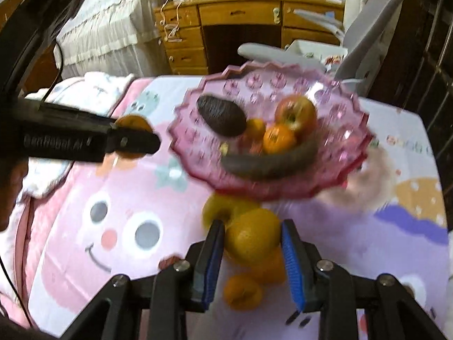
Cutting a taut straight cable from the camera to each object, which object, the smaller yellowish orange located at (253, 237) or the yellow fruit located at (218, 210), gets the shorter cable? The smaller yellowish orange.
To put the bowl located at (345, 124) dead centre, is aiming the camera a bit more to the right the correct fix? Yes.
